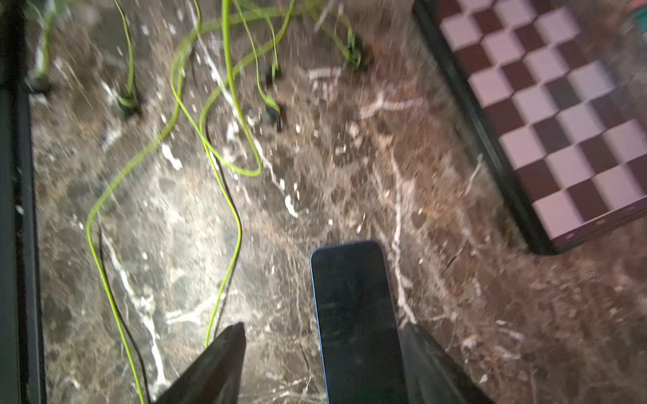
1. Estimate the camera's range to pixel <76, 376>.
0.201 m
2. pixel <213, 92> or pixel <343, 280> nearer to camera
Pixel <343, 280>
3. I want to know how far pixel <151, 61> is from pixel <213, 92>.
0.080 m
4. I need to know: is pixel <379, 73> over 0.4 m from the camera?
No
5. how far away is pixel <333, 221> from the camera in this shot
0.227 m
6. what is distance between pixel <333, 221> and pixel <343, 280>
0.053 m
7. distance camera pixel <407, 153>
0.240 m
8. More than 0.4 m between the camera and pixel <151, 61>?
No
